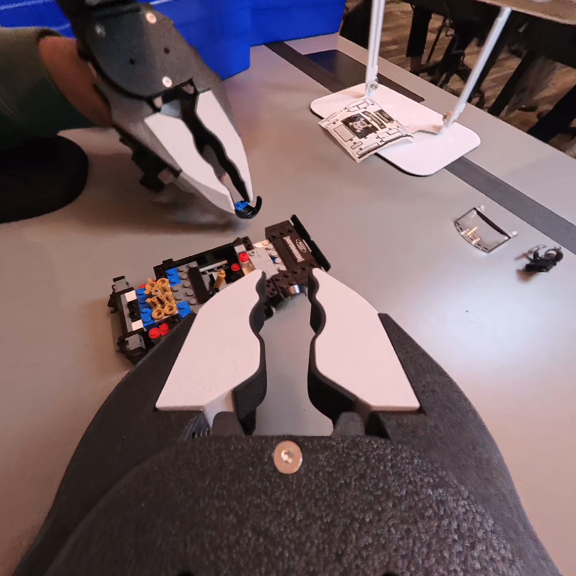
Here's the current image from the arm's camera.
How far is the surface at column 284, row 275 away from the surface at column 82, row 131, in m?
0.357 metres
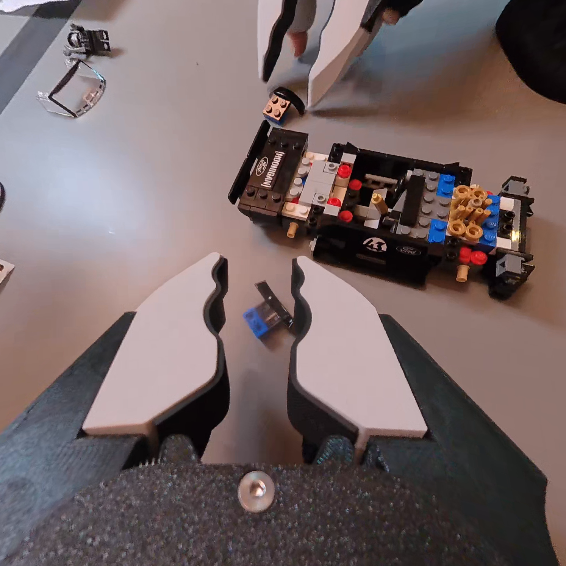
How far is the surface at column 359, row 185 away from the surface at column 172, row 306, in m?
0.144 metres
